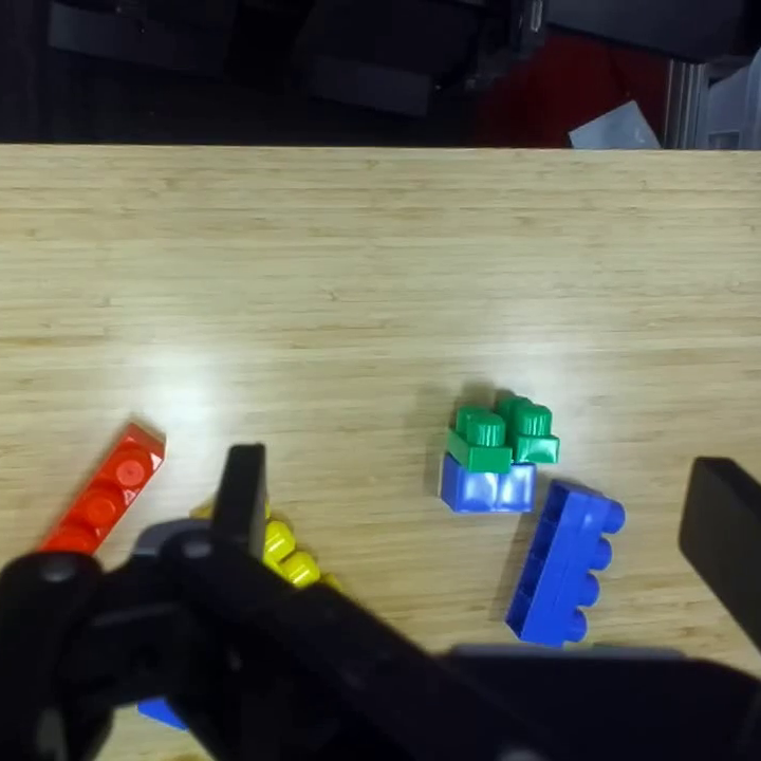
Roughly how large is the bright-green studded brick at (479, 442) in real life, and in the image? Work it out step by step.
True size ≈ 4.5 cm
Edges: (478, 472), (481, 409)
Apparent size = √((481 − 478)² + (472 − 409)²) = 63 px
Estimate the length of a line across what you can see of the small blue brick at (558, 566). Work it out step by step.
True size ≈ 5.8 cm
Edges: (527, 556), (597, 580)
Apparent size = √((597 − 527)² + (580 − 556)²) = 74 px
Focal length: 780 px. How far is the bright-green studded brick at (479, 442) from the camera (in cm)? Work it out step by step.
Distance from the camera = focal length × true size ÷ apparent size = 780 × 4.5 ÷ 63 = 55.7 cm
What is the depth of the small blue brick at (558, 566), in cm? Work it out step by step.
Distance from the camera = focal length × true size ÷ apparent size = 780 × 5.8 ÷ 74 = 61.1 cm
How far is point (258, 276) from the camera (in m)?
0.56
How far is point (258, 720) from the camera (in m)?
0.10
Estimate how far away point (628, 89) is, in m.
1.52
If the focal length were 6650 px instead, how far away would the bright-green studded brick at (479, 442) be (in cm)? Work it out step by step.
Distance from the camera = focal length × true size ÷ apparent size = 6650 × 4.5 ÷ 63 = 475.0 cm
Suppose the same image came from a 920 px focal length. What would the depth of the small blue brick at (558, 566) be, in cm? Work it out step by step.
Distance from the camera = focal length × true size ÷ apparent size = 920 × 5.8 ÷ 74 = 72.1 cm
